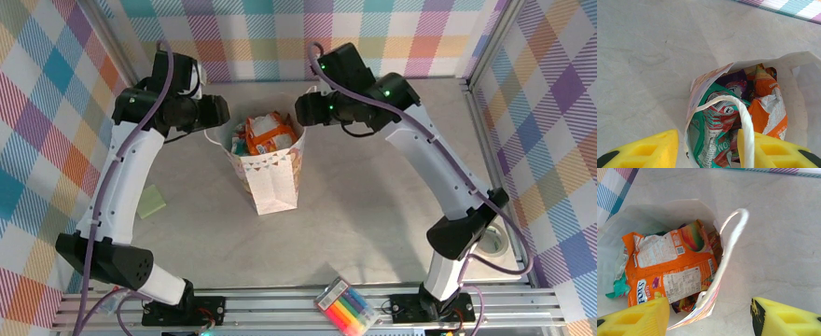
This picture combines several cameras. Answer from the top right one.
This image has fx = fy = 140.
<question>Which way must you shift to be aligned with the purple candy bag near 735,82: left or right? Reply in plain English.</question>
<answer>Relative to the gripper, the purple candy bag near 735,82 is on the right.</answer>
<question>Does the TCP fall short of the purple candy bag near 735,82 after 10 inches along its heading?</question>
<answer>no</answer>
